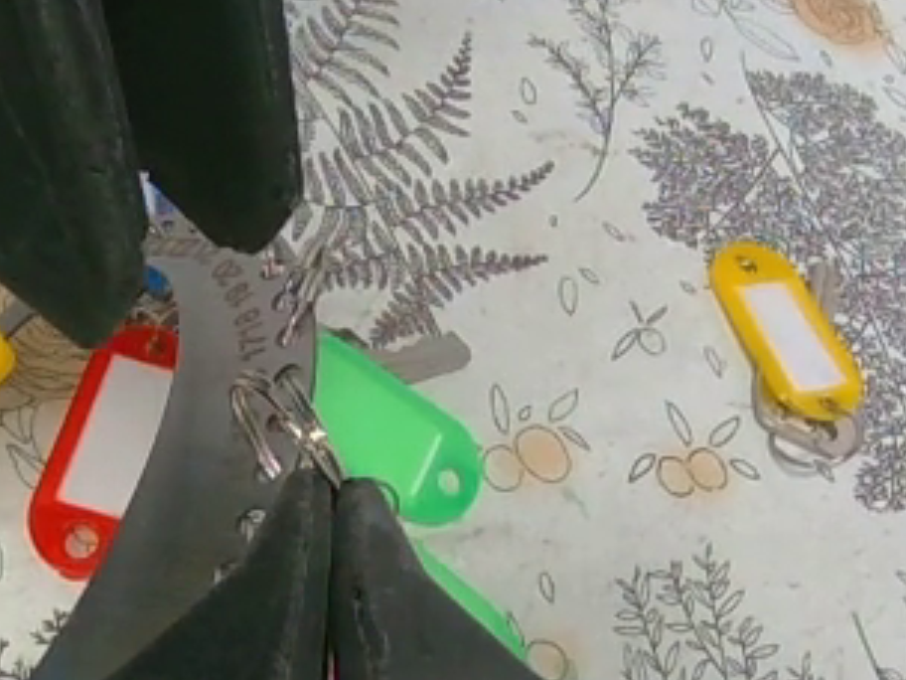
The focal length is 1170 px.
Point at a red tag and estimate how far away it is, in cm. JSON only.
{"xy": [105, 445], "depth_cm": 21.5}
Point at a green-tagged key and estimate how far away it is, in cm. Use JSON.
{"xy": [388, 425], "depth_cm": 22.3}
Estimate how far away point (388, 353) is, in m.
0.241
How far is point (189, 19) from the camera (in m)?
0.133
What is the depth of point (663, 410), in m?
0.249
